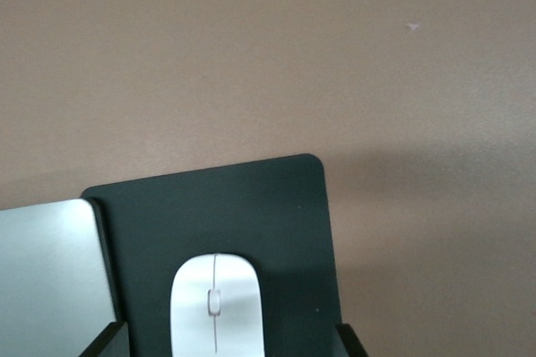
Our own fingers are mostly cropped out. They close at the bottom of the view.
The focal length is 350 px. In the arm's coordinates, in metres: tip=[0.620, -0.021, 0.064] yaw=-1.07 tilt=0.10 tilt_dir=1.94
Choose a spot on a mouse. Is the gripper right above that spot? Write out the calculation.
Mouse: at (218, 335)
Going straight down, the gripper lands at: (243, 305)
Gap right in the image ~ -0.016 m
Gap up in the image ~ -0.019 m
Image right, in the arm's axes = (cos(yaw), sin(yaw)) = (cos(-1.07), sin(-1.07)) = (0.480, -0.877)
Image up, in the arm's axes = (-sin(yaw), cos(yaw)) = (0.877, 0.480)
Move = gap right * image right + gap up * image up = -0.016 * (0.480, -0.877) + (-0.019) * (0.877, 0.480) = (-0.024, 0.005) m
Target = tip + move = (0.620, -0.021) + (-0.024, 0.005) = (0.596, -0.016) m
Length of the move = sqrt((-0.024)**2 + 0.005**2) = 0.025 m
Lined up (within 0.02 m)? 0.025 >= 0.02, so no
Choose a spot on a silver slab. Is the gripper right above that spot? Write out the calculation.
Silver slab: at (25, 279)
Going straight down, the gripper lands at: (243, 305)
Gap right in the image ~ -0.147 m
Gap up in the image ~ 0.014 m
Image right, in the arm's axes = (cos(yaw), sin(yaw)) = (cos(-1.07), sin(-1.07)) = (0.480, -0.877)
Image up, in the arm's axes = (-sin(yaw), cos(yaw)) = (0.877, 0.480)
Move = gap right * image right + gap up * image up = -0.147 * (0.480, -0.877) + 0.014 * (0.877, 0.480) = (-0.058, 0.136) m
Target = tip + move = (0.620, -0.021) + (-0.058, 0.136) = (0.562, 0.115) m
Length of the move = sqrt((-0.058)**2 + 0.136**2) = 0.148 m
Lined up (within 0.02 m)? 0.148 >= 0.02, so no
